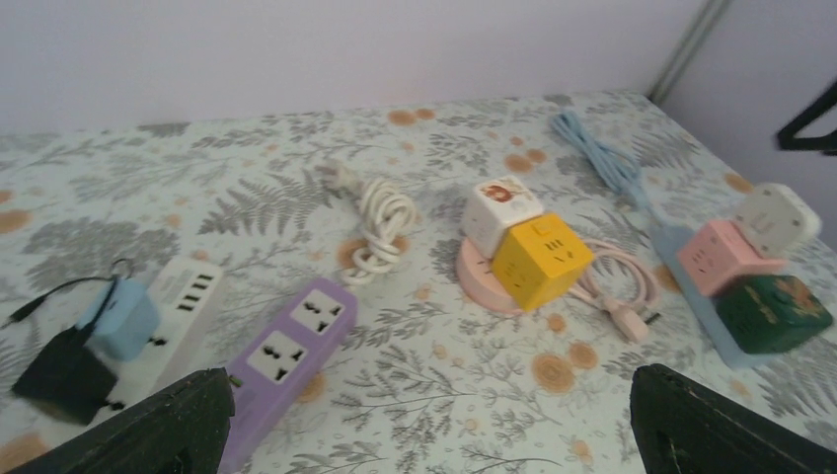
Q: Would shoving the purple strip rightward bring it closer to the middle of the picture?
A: Yes.
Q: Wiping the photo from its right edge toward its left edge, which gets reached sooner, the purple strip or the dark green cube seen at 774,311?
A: The dark green cube.
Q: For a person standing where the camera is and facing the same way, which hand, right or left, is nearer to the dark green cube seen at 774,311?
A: Right.
